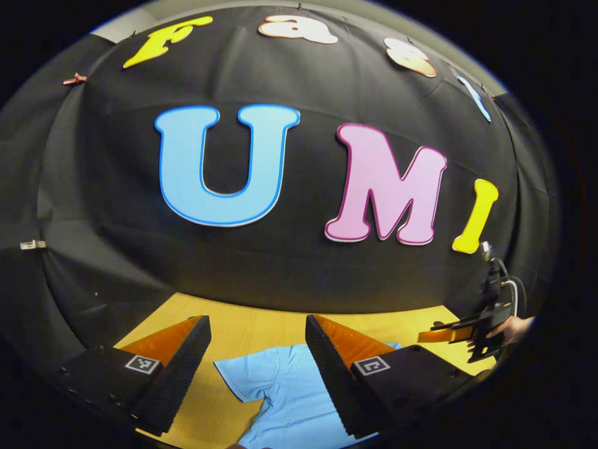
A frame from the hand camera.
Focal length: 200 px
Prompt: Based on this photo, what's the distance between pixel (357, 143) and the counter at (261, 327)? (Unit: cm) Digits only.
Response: 59.7

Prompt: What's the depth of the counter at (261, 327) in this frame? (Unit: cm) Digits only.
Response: 50.7

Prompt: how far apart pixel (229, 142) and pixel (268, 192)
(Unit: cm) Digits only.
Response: 13.8

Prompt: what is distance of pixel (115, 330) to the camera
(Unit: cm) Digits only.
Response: 33.2

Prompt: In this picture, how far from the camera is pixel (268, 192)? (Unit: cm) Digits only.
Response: 38.1

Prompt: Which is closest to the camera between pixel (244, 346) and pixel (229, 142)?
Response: pixel (229, 142)

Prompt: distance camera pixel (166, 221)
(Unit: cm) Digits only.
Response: 39.1

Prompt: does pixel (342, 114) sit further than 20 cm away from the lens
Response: Yes

